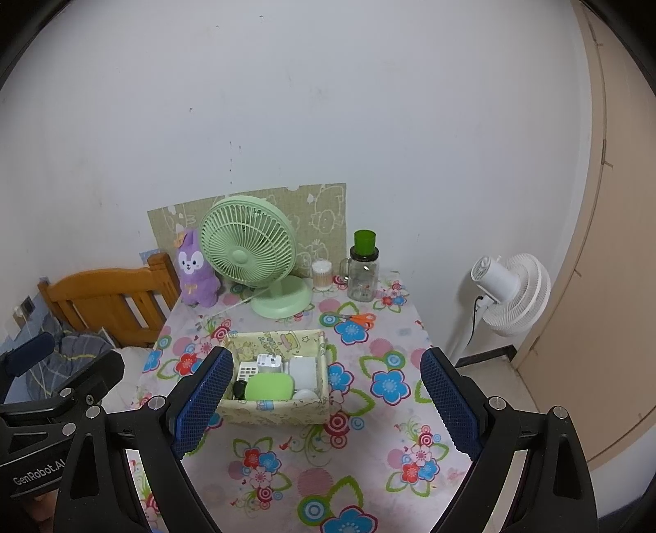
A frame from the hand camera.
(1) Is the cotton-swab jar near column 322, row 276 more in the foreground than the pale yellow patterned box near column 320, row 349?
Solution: No.
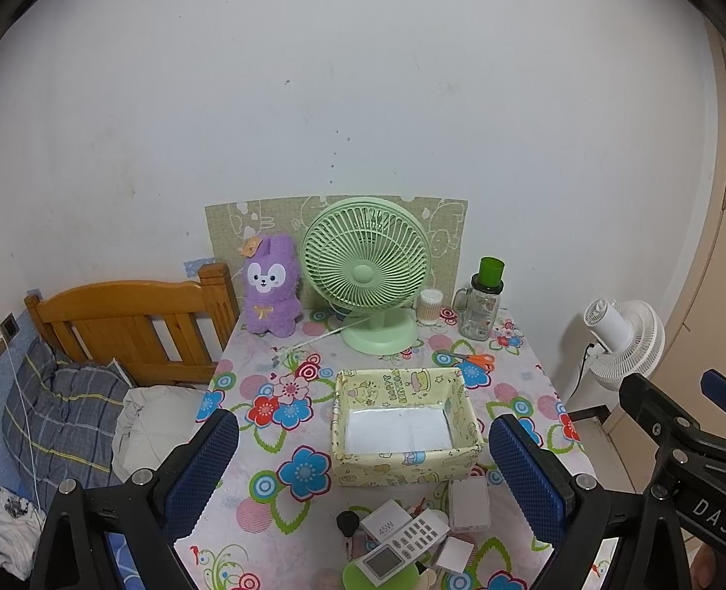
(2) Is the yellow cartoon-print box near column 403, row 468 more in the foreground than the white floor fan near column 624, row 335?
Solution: Yes.
